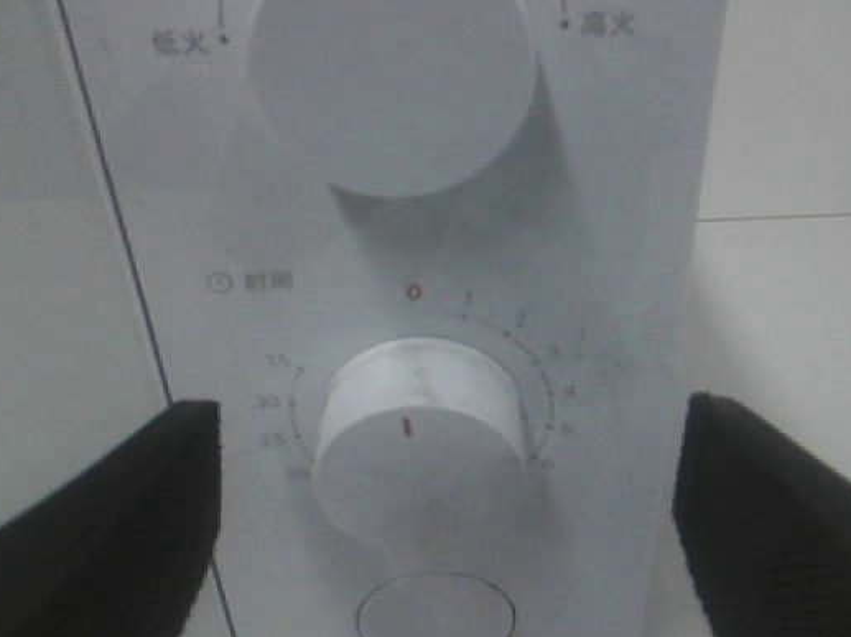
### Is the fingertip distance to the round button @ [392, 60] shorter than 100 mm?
yes

